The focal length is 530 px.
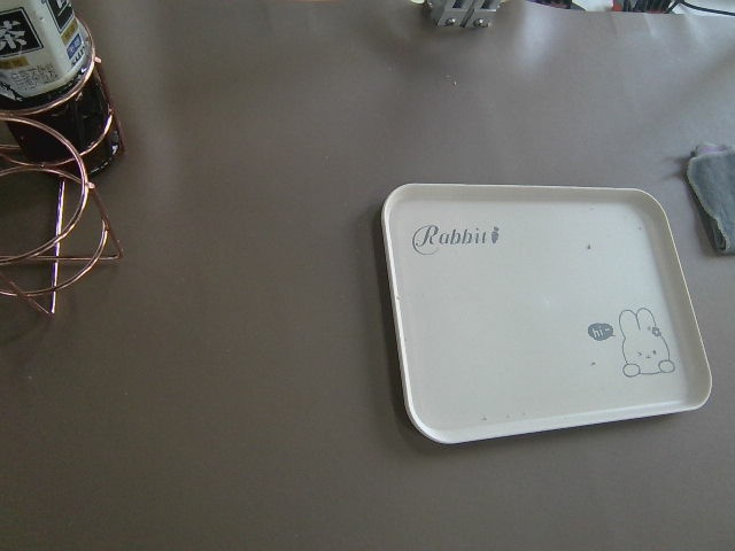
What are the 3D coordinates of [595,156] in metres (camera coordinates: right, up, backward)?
(0.237, 0.127, -0.556)

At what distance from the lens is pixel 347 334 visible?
42.6 centimetres

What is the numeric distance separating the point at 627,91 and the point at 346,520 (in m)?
0.537

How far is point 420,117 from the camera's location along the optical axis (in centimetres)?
50.8

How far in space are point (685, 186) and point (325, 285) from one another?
421 millimetres

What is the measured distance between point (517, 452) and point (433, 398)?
84 mm

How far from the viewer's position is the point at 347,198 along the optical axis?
0.462 m

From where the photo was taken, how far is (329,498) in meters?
0.386

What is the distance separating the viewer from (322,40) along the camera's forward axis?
0.502 meters

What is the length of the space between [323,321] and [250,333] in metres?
0.057

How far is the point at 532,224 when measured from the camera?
0.507 m

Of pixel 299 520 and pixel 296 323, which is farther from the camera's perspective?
pixel 296 323

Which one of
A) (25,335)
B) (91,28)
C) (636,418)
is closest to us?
(25,335)

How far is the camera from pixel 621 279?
51.8 cm

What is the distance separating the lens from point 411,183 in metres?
0.484

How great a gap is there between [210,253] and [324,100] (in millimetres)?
178

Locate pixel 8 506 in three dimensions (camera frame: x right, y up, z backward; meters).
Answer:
(-0.225, -0.143, -0.332)

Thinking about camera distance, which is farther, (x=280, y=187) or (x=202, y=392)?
(x=280, y=187)

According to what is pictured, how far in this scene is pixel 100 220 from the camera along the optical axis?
399 mm

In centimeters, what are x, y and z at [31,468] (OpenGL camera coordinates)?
(-21.6, -12.2, -34.1)

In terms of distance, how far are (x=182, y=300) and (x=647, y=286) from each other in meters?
0.432

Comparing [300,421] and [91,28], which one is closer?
[300,421]

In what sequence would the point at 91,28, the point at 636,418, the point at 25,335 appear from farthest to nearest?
1. the point at 636,418
2. the point at 91,28
3. the point at 25,335
